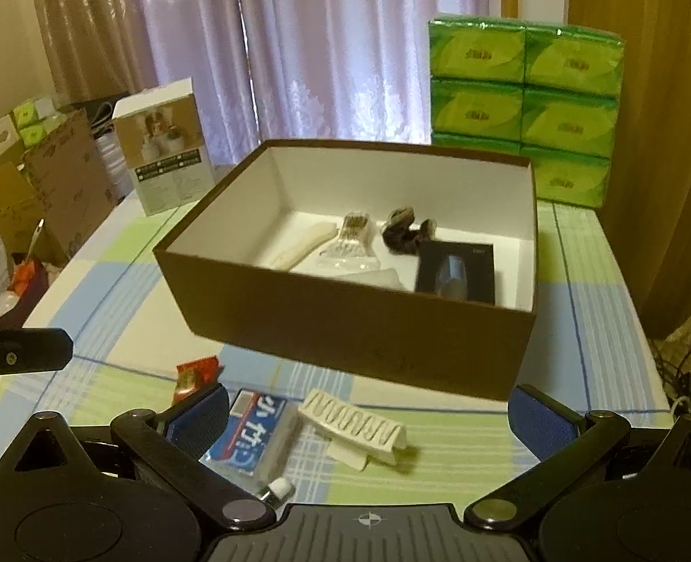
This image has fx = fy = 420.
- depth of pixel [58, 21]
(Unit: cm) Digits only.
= 131.7
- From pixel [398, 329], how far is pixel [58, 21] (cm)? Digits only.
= 204.6
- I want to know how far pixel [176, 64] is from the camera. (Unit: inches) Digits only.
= 55.6
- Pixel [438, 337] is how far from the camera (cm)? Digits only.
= 32.1
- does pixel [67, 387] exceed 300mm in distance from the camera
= Yes
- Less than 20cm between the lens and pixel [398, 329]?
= No
